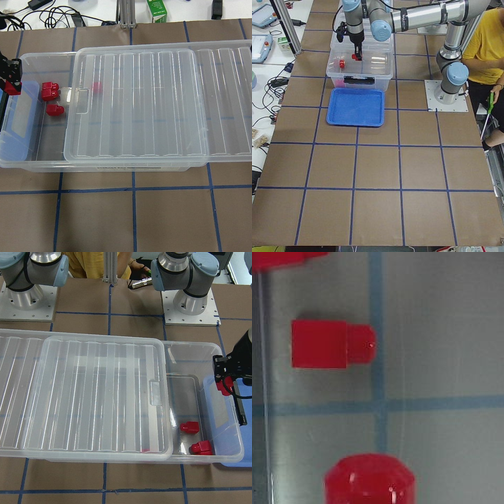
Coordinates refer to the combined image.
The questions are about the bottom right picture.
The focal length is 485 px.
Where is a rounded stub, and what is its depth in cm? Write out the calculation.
Pixel: (370, 500)
Endpoints: (325, 501), (414, 501)
Size in pixels = 414 - 325 = 89 px
Real size ~ 2.5 cm
Distance = focal length * real size / size in pixels = 485 * 2.5 / 89 = 13.6 cm
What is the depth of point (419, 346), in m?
0.36
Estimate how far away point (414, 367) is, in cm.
36.4
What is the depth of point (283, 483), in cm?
37.7
